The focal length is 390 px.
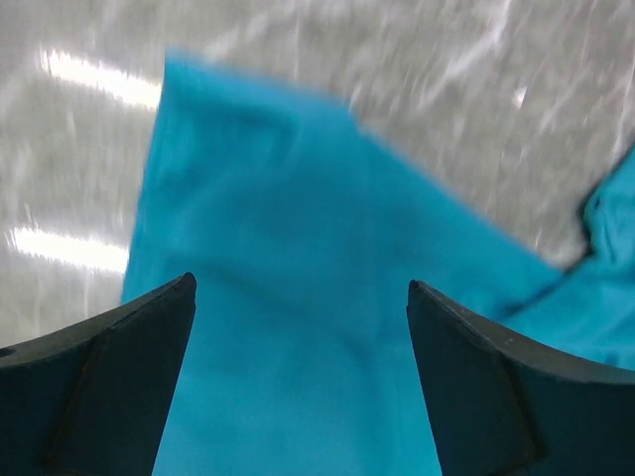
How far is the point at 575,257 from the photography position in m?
0.288

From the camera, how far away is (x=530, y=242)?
274 millimetres

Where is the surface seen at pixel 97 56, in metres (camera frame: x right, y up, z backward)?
(-0.106, 0.090, -0.186)

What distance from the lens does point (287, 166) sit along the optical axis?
21.8 cm

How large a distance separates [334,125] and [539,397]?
0.606 ft

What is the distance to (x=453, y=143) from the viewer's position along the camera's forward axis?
24.3 centimetres

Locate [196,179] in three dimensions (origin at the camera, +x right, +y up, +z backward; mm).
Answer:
(-64, 33, -209)

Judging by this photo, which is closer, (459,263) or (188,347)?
(188,347)

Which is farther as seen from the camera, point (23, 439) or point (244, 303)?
point (244, 303)

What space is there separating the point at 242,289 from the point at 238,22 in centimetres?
14.4

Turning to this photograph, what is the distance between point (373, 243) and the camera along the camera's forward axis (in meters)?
0.238

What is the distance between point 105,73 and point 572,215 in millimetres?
310

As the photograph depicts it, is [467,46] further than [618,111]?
No

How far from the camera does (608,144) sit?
0.897 feet

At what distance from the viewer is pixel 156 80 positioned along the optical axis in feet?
0.639

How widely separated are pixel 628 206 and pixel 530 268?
83 millimetres

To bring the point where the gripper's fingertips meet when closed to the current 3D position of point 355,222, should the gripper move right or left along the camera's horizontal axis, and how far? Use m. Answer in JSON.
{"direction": "right", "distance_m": 0.030}

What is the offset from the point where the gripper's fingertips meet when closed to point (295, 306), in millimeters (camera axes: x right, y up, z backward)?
(-7, -23, -88)

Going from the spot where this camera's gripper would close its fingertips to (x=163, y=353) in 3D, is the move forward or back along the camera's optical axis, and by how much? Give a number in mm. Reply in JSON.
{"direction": "back", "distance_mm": 31}

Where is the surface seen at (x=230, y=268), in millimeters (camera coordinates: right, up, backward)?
(-49, -16, -223)

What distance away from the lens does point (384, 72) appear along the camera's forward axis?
0.223 metres

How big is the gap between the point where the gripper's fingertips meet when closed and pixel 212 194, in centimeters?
9.1

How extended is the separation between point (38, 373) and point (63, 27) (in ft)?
0.598

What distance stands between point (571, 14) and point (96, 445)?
0.325 metres

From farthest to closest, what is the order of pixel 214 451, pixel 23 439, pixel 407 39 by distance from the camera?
pixel 214 451
pixel 407 39
pixel 23 439

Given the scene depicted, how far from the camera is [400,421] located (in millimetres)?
276

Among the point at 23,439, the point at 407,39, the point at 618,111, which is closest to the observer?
the point at 23,439
